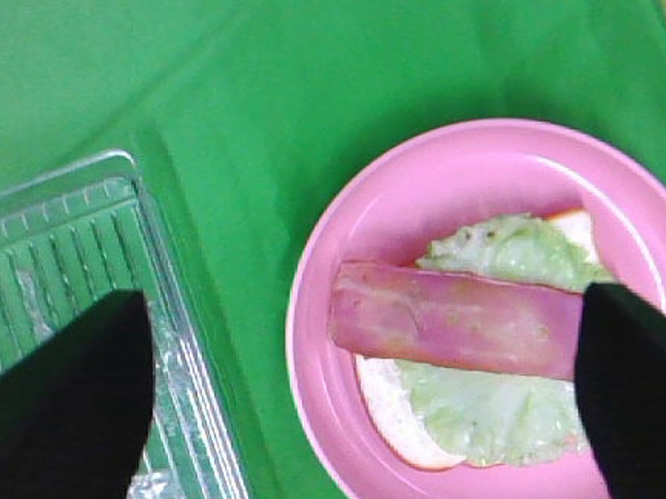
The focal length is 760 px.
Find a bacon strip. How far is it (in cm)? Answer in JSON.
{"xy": [457, 318], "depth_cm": 36.2}
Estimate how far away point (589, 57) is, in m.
0.408
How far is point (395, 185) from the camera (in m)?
0.384
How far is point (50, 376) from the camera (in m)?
0.090
